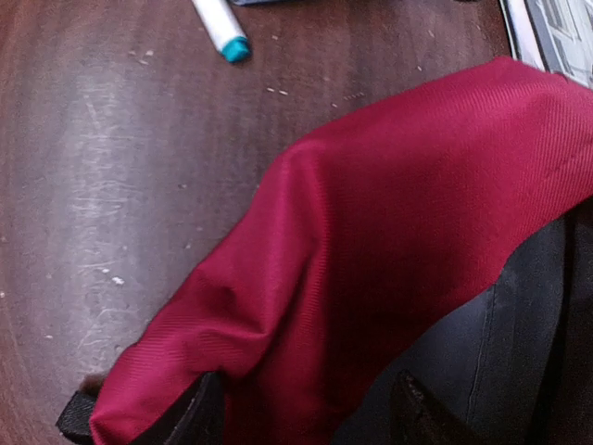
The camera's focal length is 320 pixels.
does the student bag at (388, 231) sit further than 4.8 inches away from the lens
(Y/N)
N
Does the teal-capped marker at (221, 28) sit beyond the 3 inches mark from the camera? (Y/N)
Y
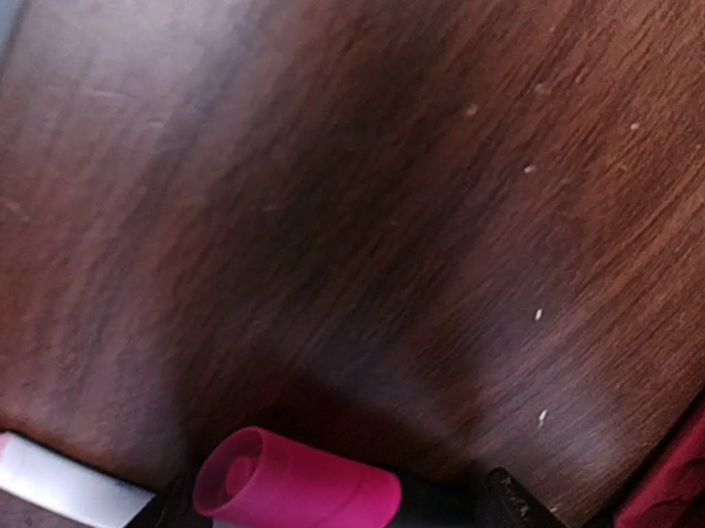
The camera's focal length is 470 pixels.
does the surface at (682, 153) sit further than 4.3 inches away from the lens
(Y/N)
N
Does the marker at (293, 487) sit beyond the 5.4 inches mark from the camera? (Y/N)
N
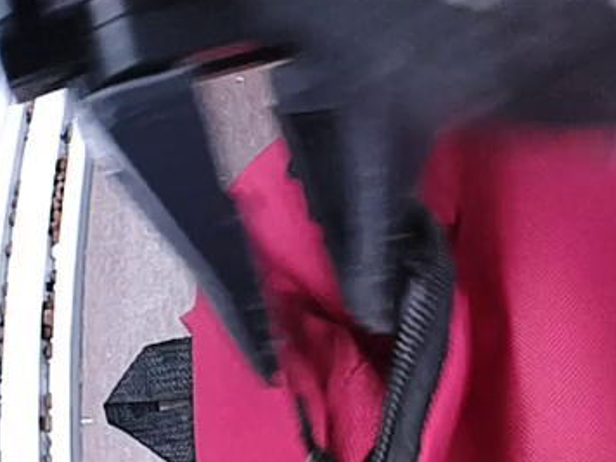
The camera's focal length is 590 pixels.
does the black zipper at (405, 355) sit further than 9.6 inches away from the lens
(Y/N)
N
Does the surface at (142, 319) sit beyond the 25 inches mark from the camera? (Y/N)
N
